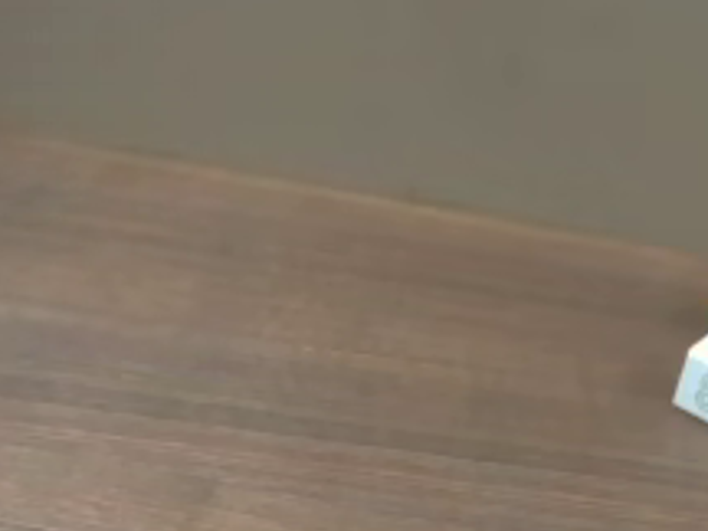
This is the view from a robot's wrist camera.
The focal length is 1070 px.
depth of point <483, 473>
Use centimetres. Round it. 41 centimetres.
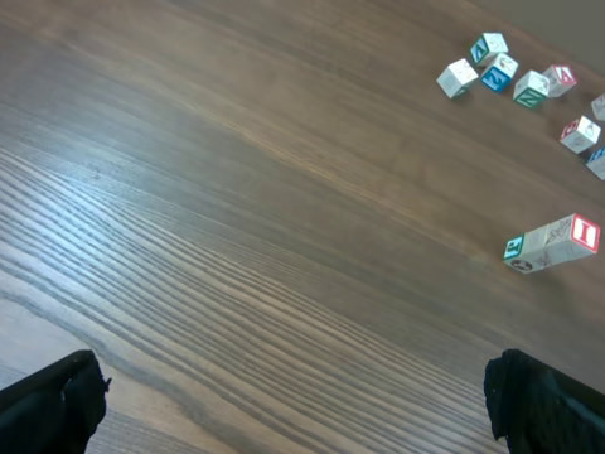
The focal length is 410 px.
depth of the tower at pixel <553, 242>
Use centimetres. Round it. 38 centimetres.
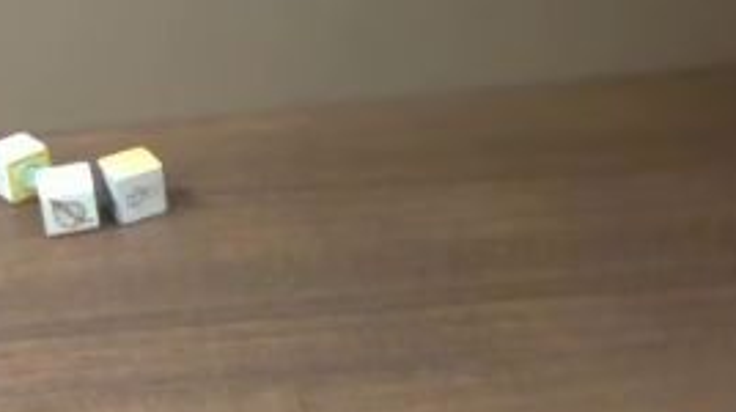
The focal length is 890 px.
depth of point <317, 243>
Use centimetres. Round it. 49 centimetres.
